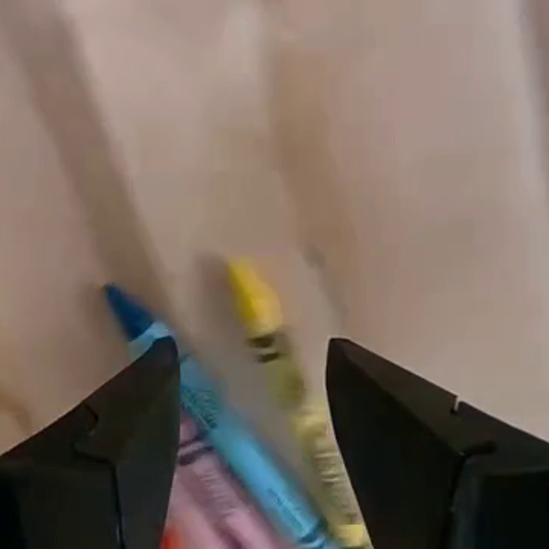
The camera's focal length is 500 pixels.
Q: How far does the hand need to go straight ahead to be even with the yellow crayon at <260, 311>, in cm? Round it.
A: 1 centimeter
